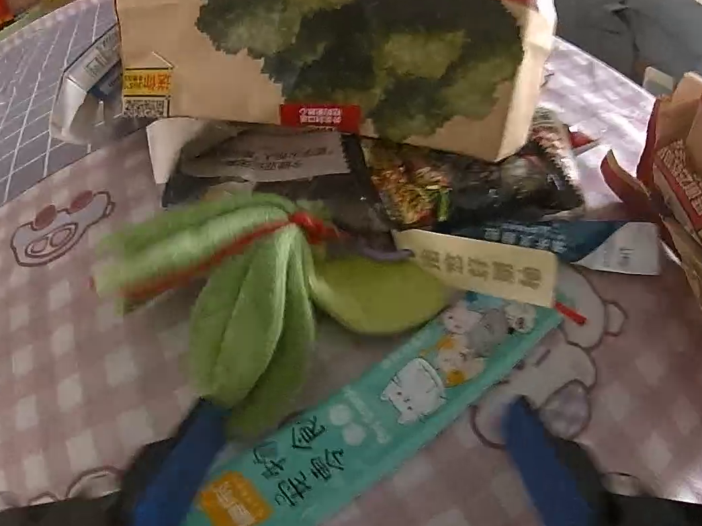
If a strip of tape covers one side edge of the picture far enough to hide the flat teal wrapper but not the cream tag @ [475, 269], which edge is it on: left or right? Left.
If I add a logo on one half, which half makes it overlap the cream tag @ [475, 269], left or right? Right.
